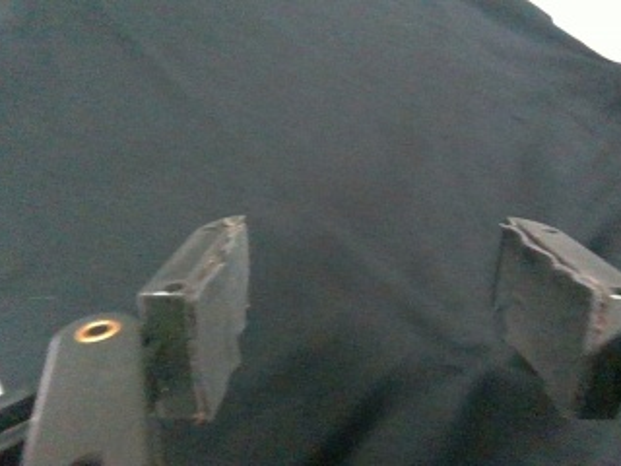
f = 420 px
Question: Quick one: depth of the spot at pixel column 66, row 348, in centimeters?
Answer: Close to 6.4 centimeters.

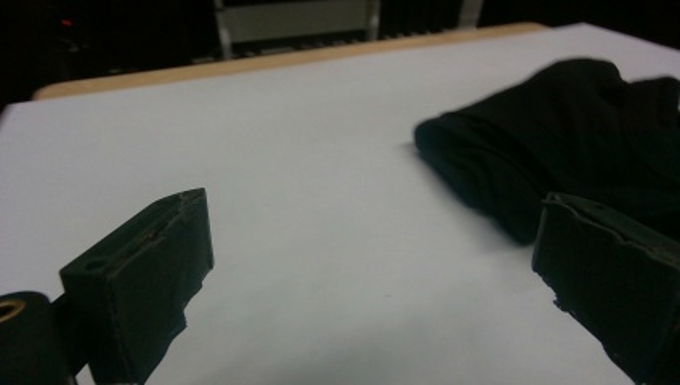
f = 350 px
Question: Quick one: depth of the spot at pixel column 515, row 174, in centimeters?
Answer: Close to 21.4 centimeters.

